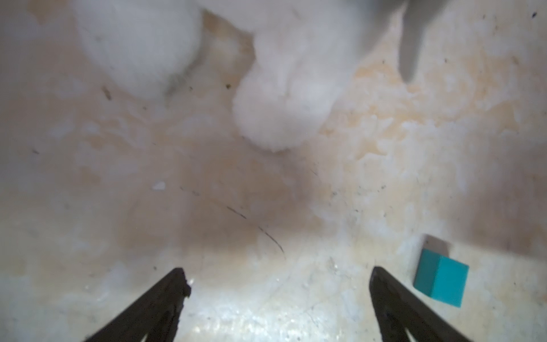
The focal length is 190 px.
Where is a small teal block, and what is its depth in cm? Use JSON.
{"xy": [441, 274], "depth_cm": 13.9}
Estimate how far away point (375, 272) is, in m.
0.09
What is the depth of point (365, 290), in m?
0.14
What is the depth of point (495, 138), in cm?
17.5
